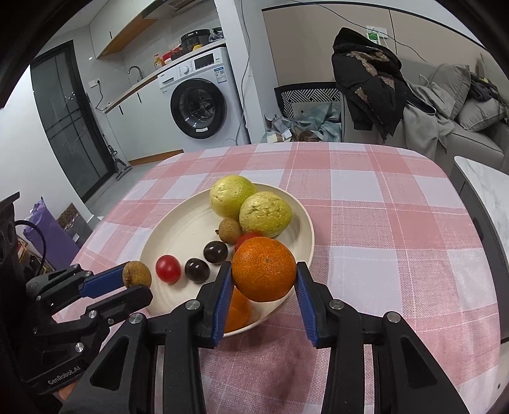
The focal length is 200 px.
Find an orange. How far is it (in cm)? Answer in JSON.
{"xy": [264, 267], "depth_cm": 10.4}
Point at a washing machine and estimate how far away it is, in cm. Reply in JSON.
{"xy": [198, 87], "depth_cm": 105.1}
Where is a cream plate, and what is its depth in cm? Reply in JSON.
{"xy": [183, 235], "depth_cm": 24.2}
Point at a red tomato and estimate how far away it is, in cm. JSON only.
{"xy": [168, 269], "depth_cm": 17.8}
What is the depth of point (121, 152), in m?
1.95
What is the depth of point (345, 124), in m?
0.83
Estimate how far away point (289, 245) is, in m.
0.20
